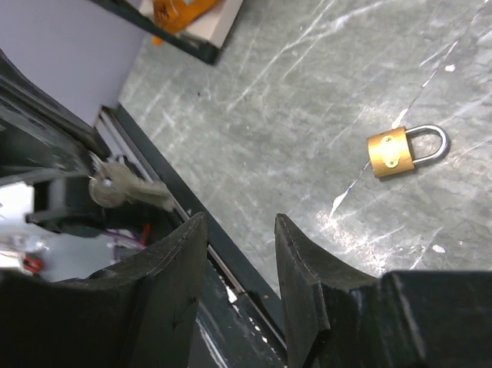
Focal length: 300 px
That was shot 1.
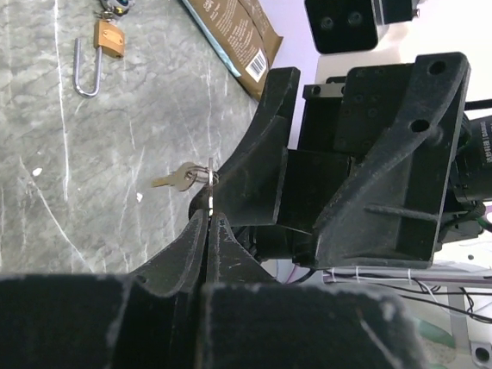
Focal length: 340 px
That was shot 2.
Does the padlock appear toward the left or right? Left.
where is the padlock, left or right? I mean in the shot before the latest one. Right.
